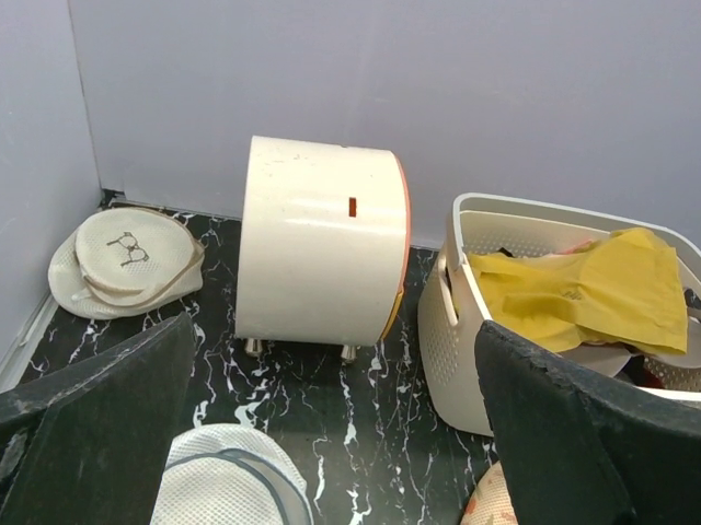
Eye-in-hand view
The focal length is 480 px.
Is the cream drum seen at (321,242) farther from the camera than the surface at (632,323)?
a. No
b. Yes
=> a
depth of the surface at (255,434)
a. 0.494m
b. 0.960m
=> a
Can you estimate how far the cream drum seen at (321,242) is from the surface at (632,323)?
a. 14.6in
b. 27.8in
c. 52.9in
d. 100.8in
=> a
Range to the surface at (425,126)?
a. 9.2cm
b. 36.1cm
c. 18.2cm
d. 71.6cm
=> d
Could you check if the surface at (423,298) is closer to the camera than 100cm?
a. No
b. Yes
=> b
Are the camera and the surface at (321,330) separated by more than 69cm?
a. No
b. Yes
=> a
